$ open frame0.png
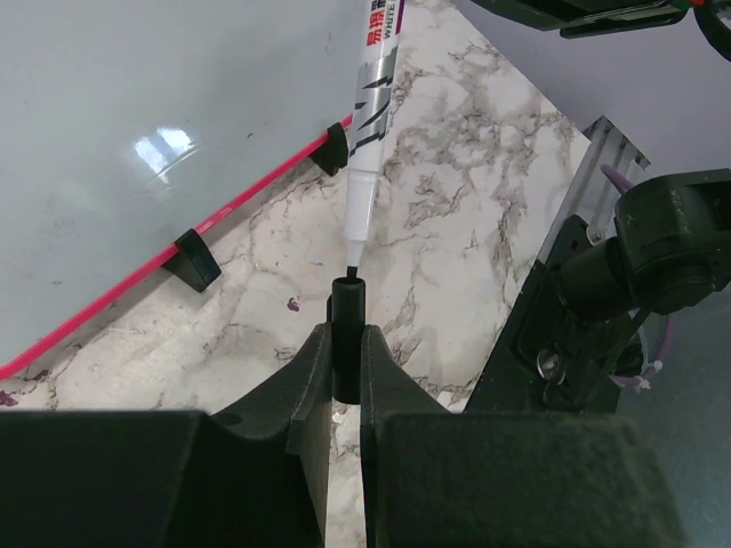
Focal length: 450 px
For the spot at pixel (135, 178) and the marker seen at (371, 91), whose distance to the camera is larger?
The spot at pixel (135, 178) is further.
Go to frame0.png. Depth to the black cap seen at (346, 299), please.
14.1 centimetres.
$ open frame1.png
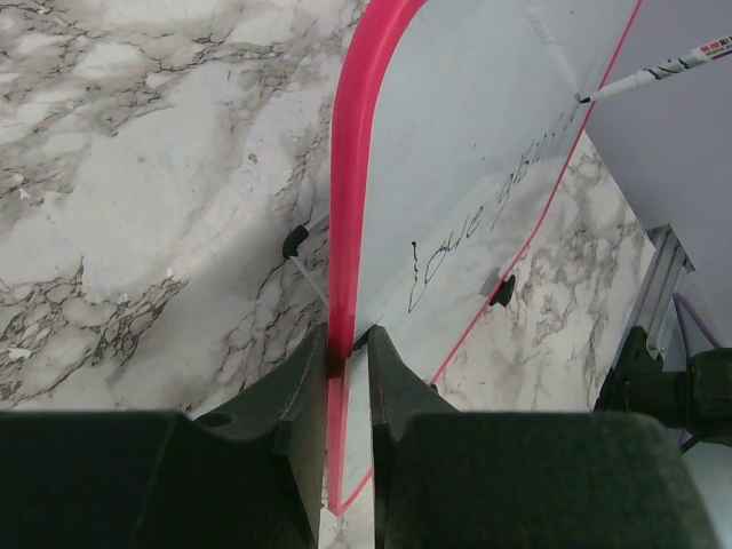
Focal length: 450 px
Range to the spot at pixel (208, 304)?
About 28.4 centimetres.
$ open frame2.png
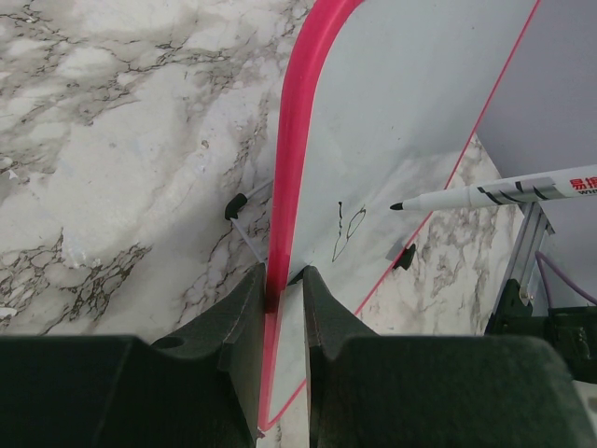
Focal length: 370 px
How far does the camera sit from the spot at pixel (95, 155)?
26.2 centimetres or so.
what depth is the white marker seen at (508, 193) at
I'd estimate 13.9 centimetres.
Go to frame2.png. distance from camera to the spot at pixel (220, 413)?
It's about 6.3 centimetres away.
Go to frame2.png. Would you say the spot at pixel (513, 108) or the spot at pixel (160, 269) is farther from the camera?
I think the spot at pixel (513, 108).
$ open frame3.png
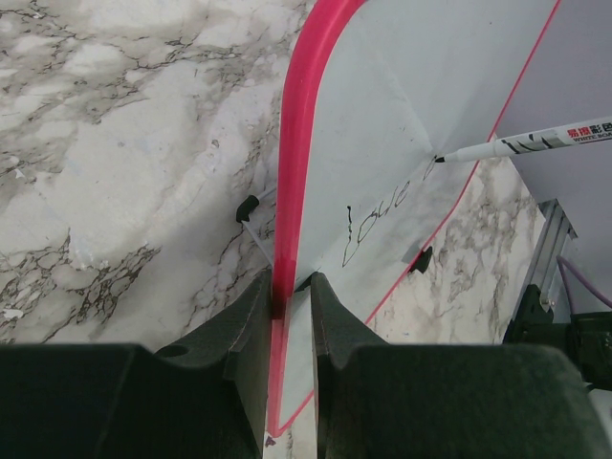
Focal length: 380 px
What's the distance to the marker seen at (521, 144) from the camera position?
It's 18.6 centimetres away.
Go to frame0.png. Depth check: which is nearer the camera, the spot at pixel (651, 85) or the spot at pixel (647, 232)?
The spot at pixel (647, 232) is nearer.
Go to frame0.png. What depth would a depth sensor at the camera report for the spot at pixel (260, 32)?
24.9 centimetres, roughly.
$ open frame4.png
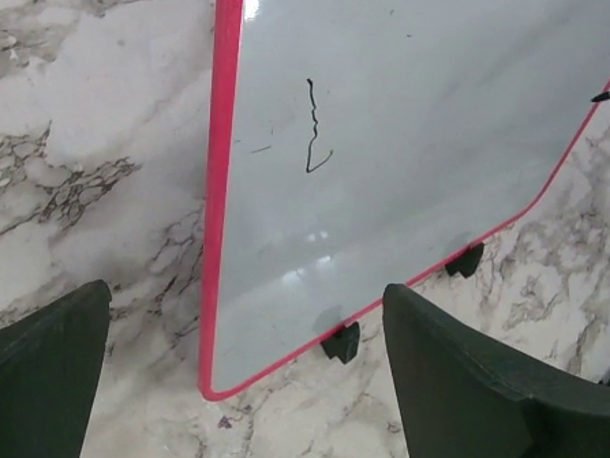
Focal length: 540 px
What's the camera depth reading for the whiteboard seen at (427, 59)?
I'd estimate 22.1 centimetres.
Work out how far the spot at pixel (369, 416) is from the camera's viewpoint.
Approximately 39.1 centimetres.
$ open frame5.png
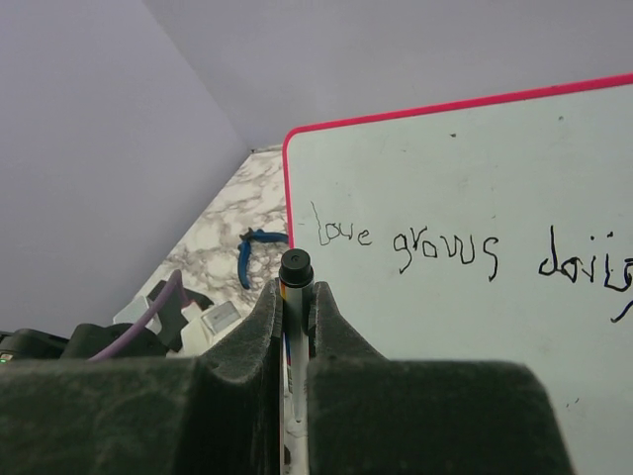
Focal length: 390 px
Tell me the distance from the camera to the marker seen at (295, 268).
It's about 11.0 centimetres away.
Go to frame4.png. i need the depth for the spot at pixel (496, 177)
Approximately 37.7 centimetres.
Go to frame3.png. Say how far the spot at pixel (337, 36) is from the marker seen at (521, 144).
Just about 15.1 centimetres.
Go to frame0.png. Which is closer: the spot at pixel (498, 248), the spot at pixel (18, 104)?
The nearer one is the spot at pixel (18, 104).
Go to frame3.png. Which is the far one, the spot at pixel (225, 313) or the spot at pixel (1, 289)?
The spot at pixel (1, 289) is further.
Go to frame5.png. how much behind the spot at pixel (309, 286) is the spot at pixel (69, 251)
62.5 centimetres more distance.
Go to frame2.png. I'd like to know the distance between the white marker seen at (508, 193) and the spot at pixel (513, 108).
The distance is about 58.7 centimetres.
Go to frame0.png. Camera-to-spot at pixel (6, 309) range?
18.4 centimetres, roughly.
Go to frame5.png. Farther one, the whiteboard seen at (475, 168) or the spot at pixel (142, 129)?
Probably the spot at pixel (142, 129).
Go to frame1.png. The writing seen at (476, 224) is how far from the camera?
Maybe 20.5 centimetres.
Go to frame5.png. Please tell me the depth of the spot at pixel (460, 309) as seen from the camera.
31.4 centimetres, roughly.
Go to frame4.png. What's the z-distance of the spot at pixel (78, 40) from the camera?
I'd estimate 32.2 centimetres.
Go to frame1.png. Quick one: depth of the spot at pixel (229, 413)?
7.7 centimetres or so.
